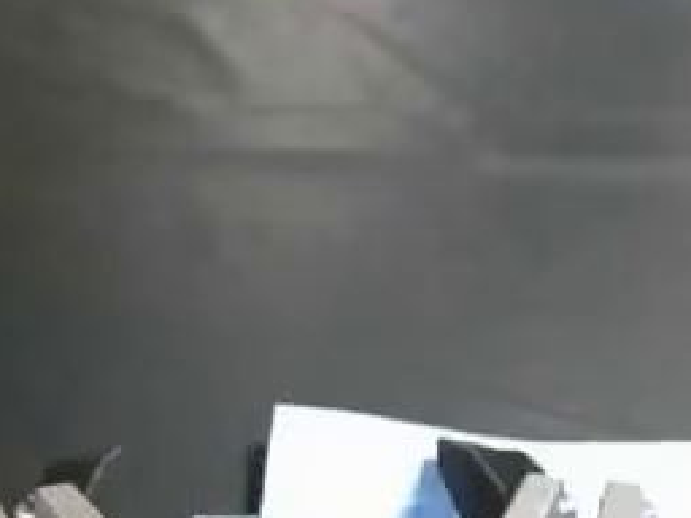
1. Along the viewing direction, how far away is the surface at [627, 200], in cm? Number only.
35.8
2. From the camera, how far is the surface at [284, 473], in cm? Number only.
23.2
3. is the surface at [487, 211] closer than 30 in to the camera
yes
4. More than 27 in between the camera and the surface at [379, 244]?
no
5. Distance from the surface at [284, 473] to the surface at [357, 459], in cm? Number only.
2.0
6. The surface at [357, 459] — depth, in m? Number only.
0.239
